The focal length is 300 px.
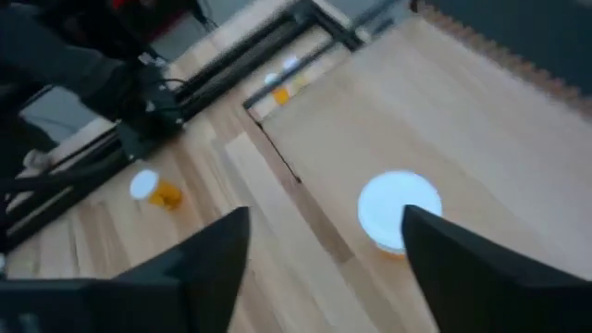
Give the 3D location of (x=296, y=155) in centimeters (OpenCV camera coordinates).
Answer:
(-0.2, -1.1, 28.1)

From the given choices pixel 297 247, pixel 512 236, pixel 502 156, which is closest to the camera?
pixel 512 236

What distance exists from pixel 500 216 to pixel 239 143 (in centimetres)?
38.4

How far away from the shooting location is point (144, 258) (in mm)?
463

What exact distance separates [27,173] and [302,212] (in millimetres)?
590

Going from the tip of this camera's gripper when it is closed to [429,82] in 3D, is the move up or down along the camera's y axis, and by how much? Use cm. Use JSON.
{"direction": "up", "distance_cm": 9.4}

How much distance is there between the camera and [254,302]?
0.383m

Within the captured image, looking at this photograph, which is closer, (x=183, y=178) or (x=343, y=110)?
(x=343, y=110)

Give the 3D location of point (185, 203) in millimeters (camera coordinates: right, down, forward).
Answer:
(-182, 57, 482)

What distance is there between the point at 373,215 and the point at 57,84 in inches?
19.01

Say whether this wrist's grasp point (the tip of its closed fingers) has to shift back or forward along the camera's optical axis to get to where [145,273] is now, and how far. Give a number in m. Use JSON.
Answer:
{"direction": "back", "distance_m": 0.049}

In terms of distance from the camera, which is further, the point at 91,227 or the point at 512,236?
the point at 91,227

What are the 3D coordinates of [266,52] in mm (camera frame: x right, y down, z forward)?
(-58, -211, 550)

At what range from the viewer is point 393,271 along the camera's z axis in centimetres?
21.4

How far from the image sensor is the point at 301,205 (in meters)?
0.419

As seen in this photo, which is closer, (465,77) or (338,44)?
(465,77)

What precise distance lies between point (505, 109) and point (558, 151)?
4.7cm

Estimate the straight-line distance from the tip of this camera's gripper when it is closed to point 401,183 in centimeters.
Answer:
8.2

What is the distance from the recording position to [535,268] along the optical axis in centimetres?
6.3

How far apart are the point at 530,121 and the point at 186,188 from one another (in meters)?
0.455

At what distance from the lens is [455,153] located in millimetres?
236

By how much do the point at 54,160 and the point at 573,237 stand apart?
814 millimetres

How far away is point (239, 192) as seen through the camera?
45.9cm

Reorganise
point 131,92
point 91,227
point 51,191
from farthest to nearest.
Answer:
point 51,191 > point 91,227 > point 131,92

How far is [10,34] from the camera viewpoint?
0.392 m

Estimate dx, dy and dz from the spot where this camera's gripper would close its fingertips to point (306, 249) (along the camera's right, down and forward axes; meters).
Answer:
(0.000, 0.088, 0.282)

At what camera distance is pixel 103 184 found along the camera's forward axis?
1.834 ft
